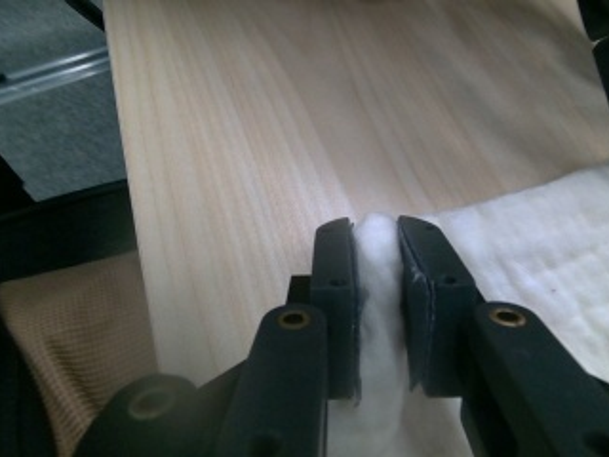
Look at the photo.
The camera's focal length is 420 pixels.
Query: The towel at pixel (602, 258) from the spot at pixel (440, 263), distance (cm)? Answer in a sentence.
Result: I get 6 centimeters.
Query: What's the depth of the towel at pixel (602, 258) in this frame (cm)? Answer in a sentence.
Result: It's roughly 11 centimeters from the lens.
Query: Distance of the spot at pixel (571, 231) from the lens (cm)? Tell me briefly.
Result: 11 centimeters or so.
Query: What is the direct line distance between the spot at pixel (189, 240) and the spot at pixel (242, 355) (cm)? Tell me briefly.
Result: approx 4 centimeters
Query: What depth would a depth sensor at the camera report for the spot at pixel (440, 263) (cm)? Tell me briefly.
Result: Looks like 8 centimeters.
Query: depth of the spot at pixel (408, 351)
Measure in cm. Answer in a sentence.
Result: It's about 8 centimeters away.
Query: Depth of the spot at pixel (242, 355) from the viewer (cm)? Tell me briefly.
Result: 11 centimeters from the camera.
